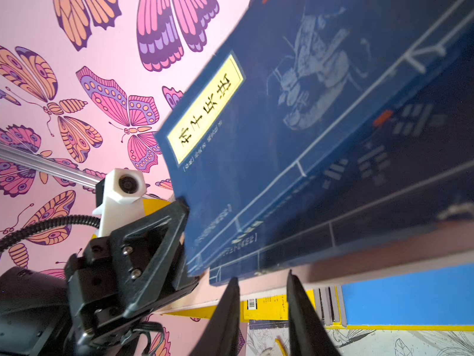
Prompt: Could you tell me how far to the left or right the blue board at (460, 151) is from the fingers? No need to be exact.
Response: Approximately 5 centimetres to the right.

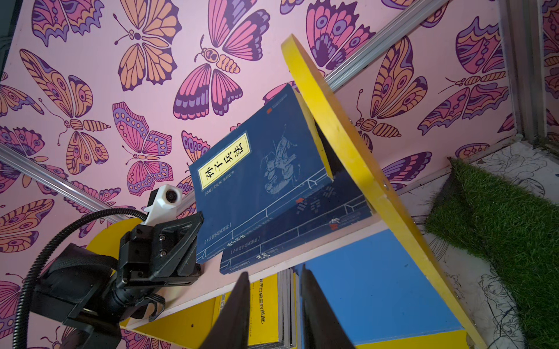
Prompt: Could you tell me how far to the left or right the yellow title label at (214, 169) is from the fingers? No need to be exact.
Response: Approximately 8 centimetres to the left.

